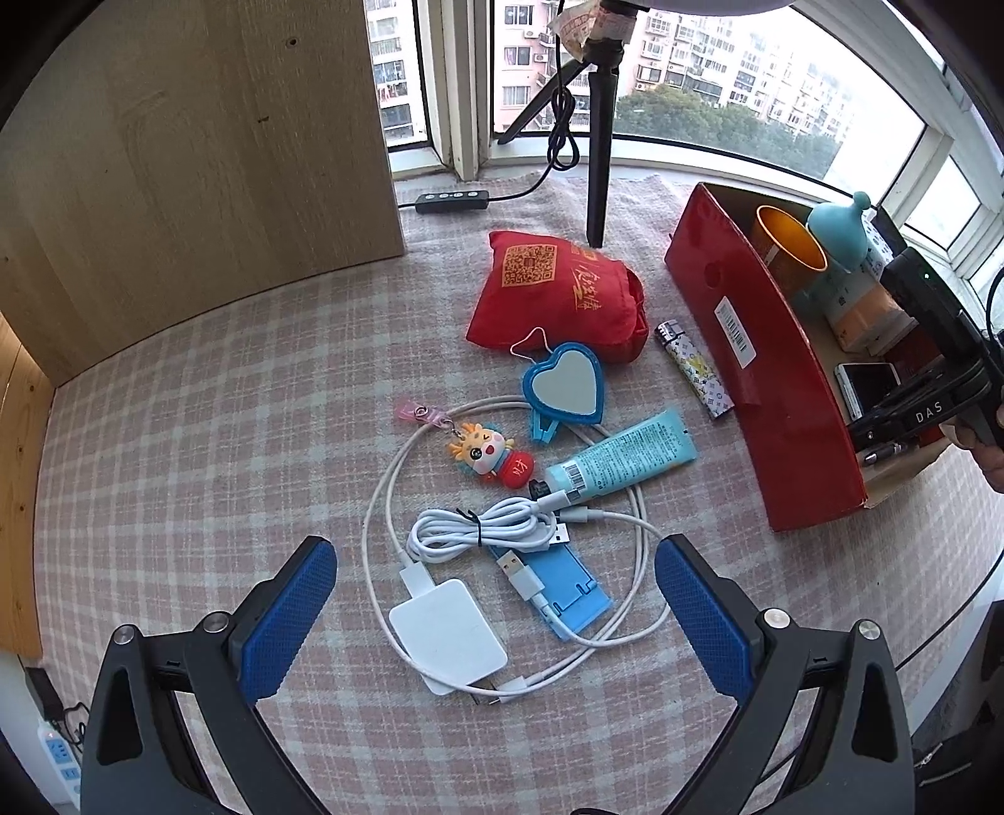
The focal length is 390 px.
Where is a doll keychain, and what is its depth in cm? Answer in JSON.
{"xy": [482, 451], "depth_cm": 21.5}
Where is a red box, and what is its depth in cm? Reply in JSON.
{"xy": [789, 409], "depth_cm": 18.6}
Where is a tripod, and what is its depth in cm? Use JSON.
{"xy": [601, 125], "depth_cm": 22.8}
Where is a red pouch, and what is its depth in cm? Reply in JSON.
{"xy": [580, 295], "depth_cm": 22.8}
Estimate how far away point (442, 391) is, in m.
0.251
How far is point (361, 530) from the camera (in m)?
0.216
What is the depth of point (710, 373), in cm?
24.7
